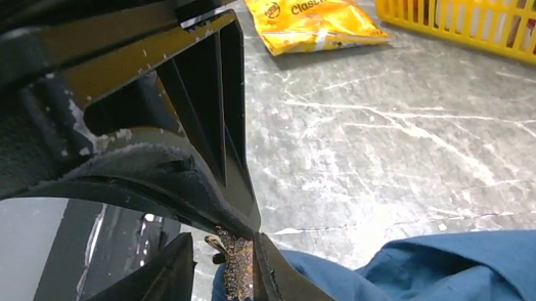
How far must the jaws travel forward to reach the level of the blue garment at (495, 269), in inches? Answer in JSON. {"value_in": 2.4}
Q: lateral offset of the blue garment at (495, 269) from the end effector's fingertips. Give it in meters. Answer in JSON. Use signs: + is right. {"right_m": 0.193}
